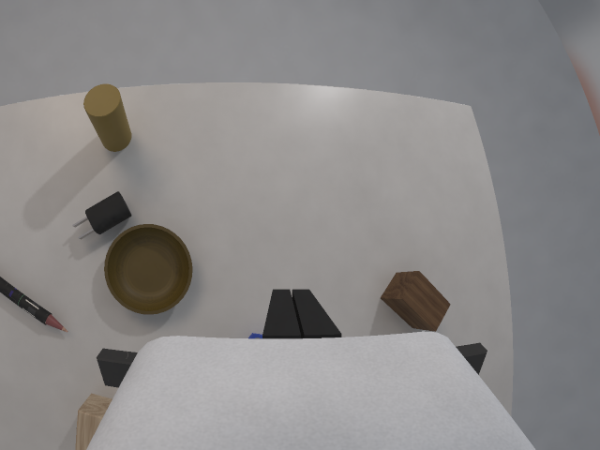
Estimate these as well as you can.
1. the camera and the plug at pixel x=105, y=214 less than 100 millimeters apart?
Nope.
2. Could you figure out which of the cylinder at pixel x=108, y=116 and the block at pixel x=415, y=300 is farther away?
The block, I'd say.
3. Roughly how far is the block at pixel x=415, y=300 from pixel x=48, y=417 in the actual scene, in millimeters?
About 388 millimeters.
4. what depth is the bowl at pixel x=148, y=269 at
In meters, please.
The bowl at pixel x=148, y=269 sits about 0.275 meters away.
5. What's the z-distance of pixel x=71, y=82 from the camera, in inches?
Roughly 40.5 inches.
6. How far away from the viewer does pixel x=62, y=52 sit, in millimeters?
The depth is 1026 millimeters.
